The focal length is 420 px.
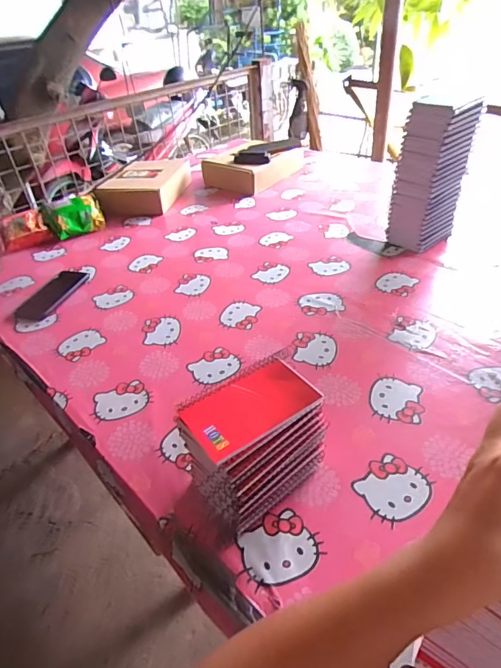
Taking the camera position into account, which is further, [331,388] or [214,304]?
[214,304]

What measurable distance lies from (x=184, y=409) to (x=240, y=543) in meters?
0.158

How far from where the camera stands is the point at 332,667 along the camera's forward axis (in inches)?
9.81

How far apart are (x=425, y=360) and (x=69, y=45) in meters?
2.400

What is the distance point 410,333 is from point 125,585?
1.122m

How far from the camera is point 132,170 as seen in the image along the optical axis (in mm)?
1270

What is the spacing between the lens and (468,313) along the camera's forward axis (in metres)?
0.744

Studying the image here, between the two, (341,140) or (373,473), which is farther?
(341,140)

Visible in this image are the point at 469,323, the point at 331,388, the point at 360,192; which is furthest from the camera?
the point at 360,192

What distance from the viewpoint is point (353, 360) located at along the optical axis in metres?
0.672

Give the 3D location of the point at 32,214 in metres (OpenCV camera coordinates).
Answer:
(-0.557, -0.305, 1.077)

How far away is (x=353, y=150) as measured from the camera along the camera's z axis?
218.0 cm

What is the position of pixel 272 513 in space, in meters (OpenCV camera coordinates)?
(0.025, 0.203, 0.478)

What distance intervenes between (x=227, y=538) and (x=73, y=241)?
0.889 metres

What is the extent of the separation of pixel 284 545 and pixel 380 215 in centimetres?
85.9

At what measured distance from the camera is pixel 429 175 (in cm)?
83.2

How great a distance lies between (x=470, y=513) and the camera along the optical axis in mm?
241

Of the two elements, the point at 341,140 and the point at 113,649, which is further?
the point at 341,140

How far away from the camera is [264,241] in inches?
39.78

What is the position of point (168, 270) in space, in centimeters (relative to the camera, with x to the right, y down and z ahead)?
(-18.1, -14.1, 93.7)

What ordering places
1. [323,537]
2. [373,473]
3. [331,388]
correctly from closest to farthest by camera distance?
[323,537] < [373,473] < [331,388]

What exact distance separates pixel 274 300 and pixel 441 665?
0.583m

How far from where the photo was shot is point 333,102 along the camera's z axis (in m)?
2.195
